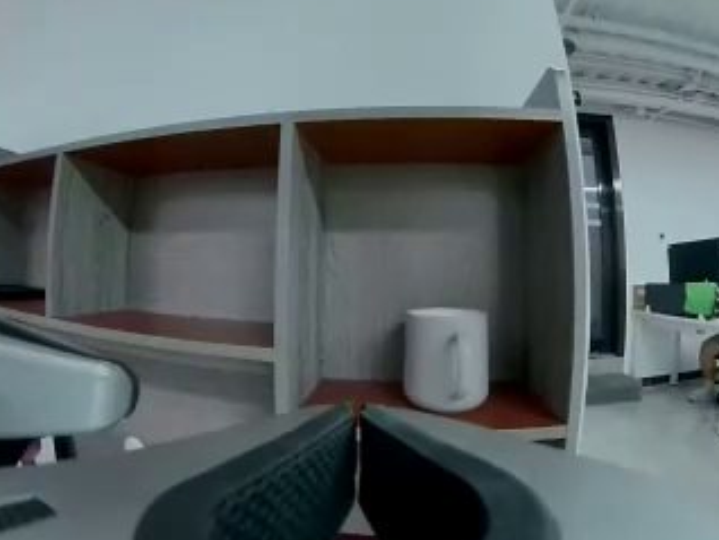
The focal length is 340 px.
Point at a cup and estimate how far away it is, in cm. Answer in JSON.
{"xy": [446, 360], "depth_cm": 29.4}
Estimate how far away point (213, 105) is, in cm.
44.7
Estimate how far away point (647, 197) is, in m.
2.728
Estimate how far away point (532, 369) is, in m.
0.340
